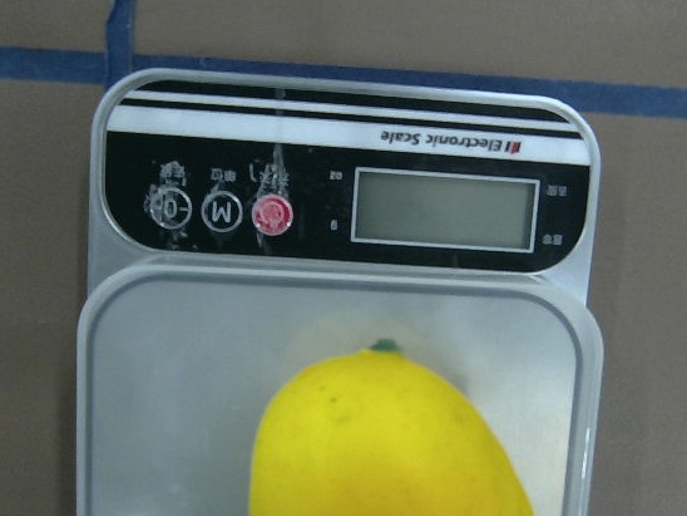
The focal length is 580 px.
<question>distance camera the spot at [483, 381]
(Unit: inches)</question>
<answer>approximately 6.6 in</answer>
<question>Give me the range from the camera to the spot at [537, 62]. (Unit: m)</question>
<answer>approximately 0.188 m</answer>
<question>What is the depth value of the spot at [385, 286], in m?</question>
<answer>approximately 0.165 m</answer>
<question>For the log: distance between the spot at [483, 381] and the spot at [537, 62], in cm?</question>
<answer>approximately 10.3 cm</answer>
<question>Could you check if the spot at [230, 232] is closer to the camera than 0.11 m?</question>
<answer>no</answer>
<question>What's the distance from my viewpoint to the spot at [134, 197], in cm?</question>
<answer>approximately 16.7 cm</answer>
